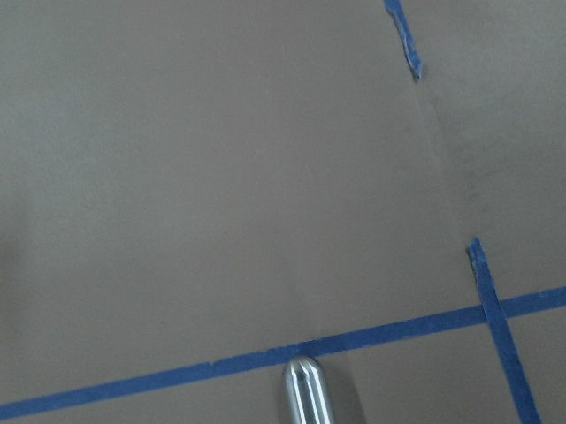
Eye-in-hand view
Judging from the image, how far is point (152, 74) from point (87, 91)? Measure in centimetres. 5.5 centimetres
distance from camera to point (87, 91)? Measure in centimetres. 31.9 centimetres
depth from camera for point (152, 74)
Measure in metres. 0.308 metres
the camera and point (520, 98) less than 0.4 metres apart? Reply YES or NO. YES
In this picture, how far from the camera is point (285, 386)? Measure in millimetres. 240 millimetres
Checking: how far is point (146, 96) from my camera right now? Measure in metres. 0.305 metres
